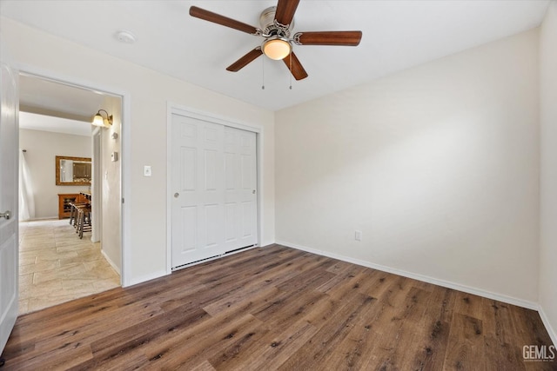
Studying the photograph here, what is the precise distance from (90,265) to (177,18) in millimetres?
3190

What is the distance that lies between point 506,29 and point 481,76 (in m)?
0.38

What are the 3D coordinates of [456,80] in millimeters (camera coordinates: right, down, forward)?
(1828, -1082, 2299)

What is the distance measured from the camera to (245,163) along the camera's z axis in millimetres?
3740

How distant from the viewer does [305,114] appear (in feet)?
11.9

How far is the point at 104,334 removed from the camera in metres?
1.63

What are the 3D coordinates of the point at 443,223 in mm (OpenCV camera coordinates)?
(1754, 407, 2381)

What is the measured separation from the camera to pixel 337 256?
3.24m

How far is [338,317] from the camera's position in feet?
6.09

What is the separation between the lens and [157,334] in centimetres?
164

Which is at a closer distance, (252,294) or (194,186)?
(252,294)

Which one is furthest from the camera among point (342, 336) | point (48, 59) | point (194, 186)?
point (194, 186)

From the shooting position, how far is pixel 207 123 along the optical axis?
317cm

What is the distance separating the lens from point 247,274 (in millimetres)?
2682

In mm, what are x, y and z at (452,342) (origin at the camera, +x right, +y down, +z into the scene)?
(1213, 1100, 1563)

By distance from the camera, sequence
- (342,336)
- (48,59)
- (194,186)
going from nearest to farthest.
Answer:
(342,336), (48,59), (194,186)

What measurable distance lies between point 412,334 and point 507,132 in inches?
78.0

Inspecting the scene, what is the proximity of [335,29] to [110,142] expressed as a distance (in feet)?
10.5

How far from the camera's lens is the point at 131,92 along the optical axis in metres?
2.43

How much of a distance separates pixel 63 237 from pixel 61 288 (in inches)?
114

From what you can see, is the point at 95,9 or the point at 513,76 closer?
the point at 95,9

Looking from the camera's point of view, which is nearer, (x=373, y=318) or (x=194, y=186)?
(x=373, y=318)

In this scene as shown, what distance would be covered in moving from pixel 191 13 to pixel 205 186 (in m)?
2.12
